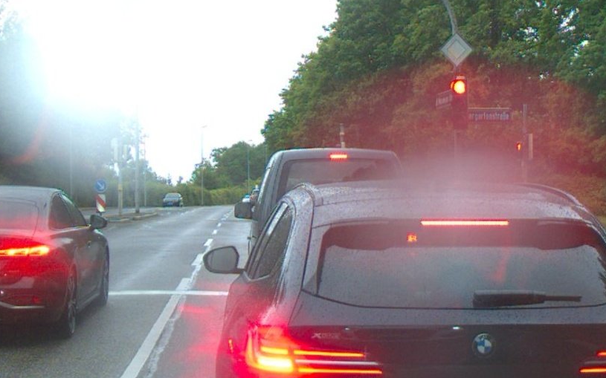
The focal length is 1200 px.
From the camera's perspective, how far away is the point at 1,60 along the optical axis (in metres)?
79.0

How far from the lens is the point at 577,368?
4.18 metres

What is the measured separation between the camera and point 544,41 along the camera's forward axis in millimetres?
53541

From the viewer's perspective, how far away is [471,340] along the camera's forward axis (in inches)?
164

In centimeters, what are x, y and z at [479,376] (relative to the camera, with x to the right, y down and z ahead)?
(61, 61, 411)

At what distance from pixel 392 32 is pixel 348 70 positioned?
3.60 metres

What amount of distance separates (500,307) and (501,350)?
5.7 inches

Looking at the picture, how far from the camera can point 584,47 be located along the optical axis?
4897 centimetres

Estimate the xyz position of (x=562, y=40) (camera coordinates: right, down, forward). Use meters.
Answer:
(11.45, -6.26, 52.96)

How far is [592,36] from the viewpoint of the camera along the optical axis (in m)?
57.3

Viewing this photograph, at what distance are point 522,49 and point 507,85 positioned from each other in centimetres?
179

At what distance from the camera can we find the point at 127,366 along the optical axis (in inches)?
400

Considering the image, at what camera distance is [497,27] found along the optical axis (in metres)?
61.0

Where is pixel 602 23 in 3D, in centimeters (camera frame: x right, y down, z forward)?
(1260, -664, 5039)

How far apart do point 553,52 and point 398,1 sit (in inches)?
590

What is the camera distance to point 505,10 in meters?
59.1

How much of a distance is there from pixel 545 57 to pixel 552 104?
16.6 ft
